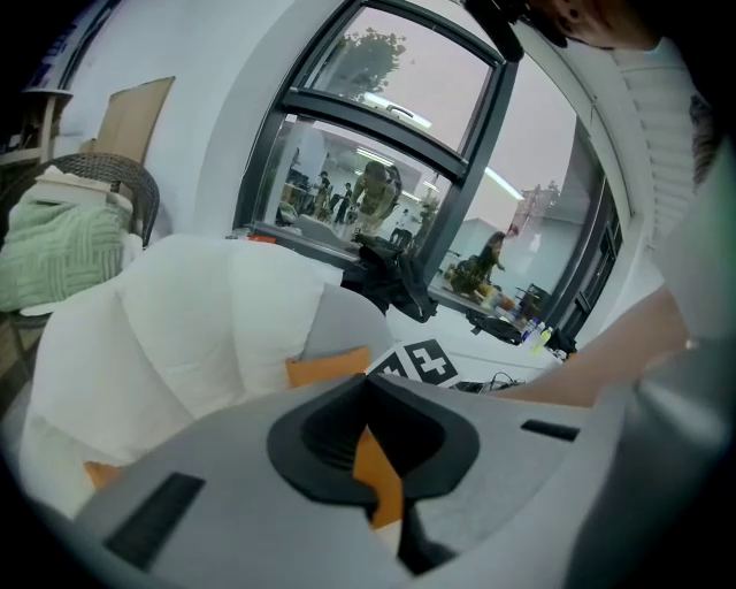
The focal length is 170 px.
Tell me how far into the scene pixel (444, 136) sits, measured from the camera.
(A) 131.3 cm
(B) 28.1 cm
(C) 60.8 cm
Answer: C
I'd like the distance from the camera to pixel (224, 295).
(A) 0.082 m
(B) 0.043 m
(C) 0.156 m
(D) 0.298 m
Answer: D
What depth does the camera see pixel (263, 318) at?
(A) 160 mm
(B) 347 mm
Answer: B
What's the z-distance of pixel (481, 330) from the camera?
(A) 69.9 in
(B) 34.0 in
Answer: B
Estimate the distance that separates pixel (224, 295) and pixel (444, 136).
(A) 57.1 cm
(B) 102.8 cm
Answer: B
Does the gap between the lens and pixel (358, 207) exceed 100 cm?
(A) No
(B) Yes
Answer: A
